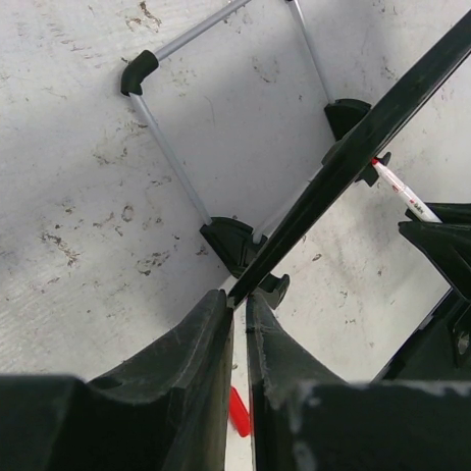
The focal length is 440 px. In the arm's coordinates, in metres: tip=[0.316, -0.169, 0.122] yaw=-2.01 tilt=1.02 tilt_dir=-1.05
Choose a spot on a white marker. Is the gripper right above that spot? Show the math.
White marker: at (420, 209)
Spot straight below the gripper: (98, 264)
Gap right in the image ≈ 0.220 m
Gap up in the image ≈ 0.028 m
Image right, in the arm's axes = (cos(yaw), sin(yaw)) = (cos(-2.01), sin(-2.01)) = (-0.425, -0.905)
Image up, in the arm's axes = (-sin(yaw), cos(yaw)) = (0.905, -0.425)
Move = gap right × image right + gap up × image up = 0.220 × (-0.425, -0.905) + 0.028 × (0.905, -0.425) = (-0.068, -0.211) m
New position = tip + move = (0.316, -0.169) + (-0.068, -0.211) = (0.248, -0.380) m
Distance to move = √((-0.068)² + (-0.211)²) = 0.222 m
Lined up (within 0.02 m)? 0.222 ≥ 0.02, so no
